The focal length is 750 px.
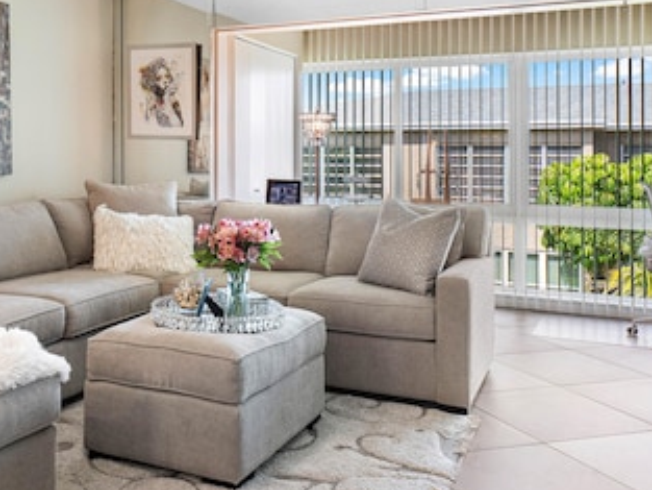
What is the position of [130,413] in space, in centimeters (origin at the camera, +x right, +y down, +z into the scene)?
(-71, 61, 272)

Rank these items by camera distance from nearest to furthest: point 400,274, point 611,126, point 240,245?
point 240,245, point 400,274, point 611,126

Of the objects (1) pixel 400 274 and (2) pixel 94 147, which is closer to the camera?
(1) pixel 400 274

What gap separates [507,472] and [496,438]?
0.33 m

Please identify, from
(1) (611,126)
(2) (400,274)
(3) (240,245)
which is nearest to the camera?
(3) (240,245)

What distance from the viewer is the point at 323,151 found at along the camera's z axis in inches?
249

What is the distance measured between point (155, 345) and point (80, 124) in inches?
115

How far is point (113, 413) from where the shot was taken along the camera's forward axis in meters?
2.74

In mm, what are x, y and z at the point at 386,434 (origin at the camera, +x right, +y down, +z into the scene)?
(229, 761, 3227)

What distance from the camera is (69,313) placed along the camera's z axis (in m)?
3.39

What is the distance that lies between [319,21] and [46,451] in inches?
143

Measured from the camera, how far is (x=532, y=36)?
589 centimetres

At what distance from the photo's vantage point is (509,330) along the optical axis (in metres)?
5.33

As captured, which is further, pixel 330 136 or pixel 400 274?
pixel 330 136

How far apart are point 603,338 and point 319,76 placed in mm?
2907

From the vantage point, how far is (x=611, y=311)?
230 inches

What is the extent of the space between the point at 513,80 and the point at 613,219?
4.12ft

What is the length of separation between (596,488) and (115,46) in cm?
428

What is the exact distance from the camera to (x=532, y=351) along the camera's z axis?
188 inches

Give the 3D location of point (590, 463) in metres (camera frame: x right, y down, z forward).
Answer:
(0.97, 0.80, 3.09)

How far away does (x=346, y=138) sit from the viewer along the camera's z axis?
6262 millimetres

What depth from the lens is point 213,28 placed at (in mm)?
5267
